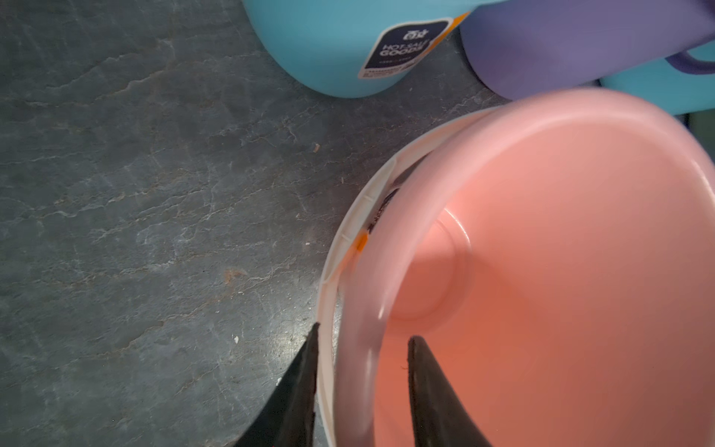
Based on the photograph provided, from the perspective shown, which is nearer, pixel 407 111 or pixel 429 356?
pixel 429 356

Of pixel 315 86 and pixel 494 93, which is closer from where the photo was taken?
pixel 315 86

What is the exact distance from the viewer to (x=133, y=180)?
213mm

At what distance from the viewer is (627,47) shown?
0.168 m

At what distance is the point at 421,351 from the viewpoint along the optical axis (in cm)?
8.7

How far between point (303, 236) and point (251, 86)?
140 mm

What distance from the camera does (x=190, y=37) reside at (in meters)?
0.220

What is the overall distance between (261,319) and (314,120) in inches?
7.48

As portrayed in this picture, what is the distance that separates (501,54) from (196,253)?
339 millimetres

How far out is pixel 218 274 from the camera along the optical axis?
233 mm

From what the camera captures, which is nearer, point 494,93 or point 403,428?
point 403,428

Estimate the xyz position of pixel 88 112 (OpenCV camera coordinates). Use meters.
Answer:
(-0.223, -0.080, 0.204)

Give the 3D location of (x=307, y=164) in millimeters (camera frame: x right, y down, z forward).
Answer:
(-53, -50, 248)

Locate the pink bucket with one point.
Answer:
(502, 123)

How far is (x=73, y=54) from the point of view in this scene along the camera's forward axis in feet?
0.658

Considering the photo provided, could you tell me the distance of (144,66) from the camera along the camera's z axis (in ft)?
0.696

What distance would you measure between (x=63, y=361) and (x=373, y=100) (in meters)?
0.350

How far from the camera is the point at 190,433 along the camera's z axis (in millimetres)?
232
